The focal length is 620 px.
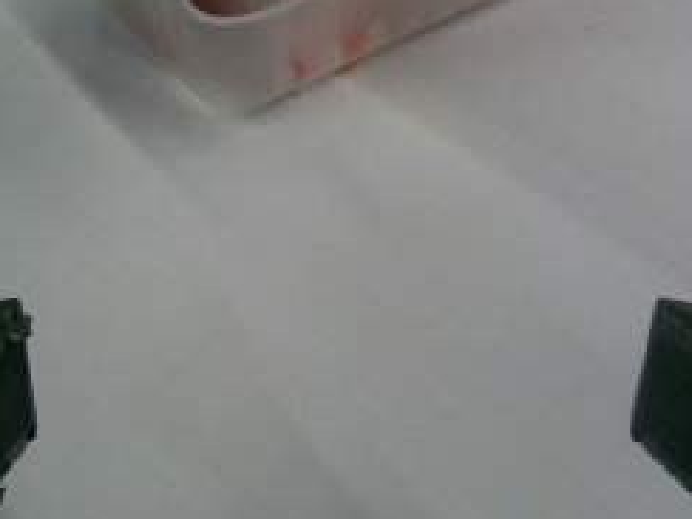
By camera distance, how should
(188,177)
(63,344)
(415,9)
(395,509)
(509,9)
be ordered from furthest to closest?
(509,9) > (415,9) > (188,177) > (63,344) > (395,509)

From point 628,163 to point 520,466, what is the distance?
0.139 m

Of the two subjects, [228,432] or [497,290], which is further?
[497,290]

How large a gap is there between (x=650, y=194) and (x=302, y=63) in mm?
144

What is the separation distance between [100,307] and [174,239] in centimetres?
3.7

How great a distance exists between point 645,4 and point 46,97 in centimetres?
29.4

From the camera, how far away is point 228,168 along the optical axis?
0.243 meters

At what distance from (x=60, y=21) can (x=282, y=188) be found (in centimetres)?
16.0

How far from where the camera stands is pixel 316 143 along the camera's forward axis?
255mm

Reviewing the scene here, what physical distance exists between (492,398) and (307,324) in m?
0.061

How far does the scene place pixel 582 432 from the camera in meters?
0.187

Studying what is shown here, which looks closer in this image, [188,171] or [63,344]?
[63,344]

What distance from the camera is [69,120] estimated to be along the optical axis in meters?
0.254

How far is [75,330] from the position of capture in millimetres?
194

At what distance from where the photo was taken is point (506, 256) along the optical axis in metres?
0.225

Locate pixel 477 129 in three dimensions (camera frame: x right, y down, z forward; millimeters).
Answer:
(54, -54, 266)

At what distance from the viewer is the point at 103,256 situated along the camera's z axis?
0.699 feet

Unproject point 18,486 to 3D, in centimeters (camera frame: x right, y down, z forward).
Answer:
(-9.3, 6.5, 16.3)

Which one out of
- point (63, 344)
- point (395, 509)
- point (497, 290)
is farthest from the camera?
point (497, 290)

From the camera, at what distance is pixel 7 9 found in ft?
0.989

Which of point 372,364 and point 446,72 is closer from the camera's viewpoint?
point 372,364

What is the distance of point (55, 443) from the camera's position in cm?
17.2

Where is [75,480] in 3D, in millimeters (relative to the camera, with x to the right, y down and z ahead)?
(-77, 63, 166)
